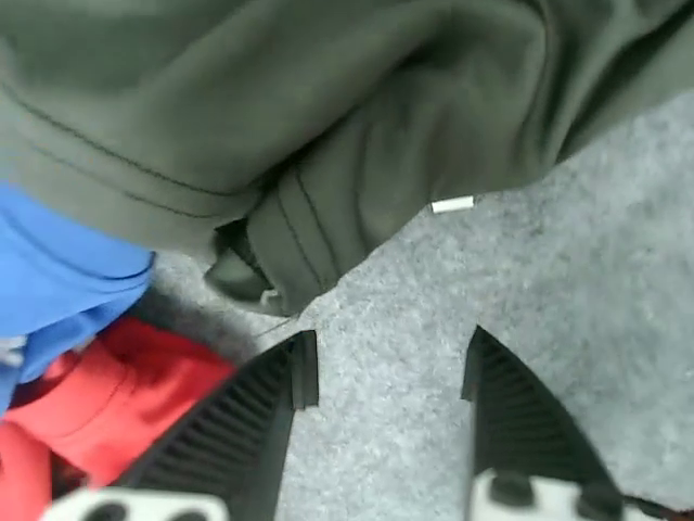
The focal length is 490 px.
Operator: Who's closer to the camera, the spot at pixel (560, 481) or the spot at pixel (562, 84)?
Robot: The spot at pixel (560, 481).
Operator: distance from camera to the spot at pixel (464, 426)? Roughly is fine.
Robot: 20 cm.
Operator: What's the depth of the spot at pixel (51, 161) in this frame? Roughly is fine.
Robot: 11 cm.
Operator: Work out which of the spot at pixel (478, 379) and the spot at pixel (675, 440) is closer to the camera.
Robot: The spot at pixel (478, 379).
